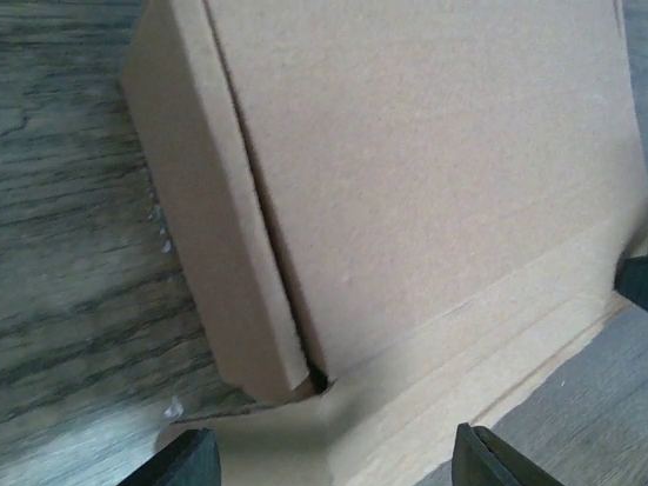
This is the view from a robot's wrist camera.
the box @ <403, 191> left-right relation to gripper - right
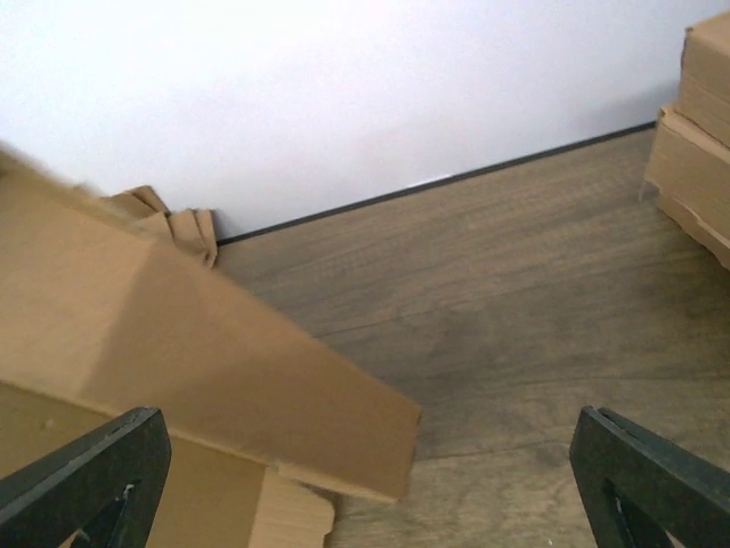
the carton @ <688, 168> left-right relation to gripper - right
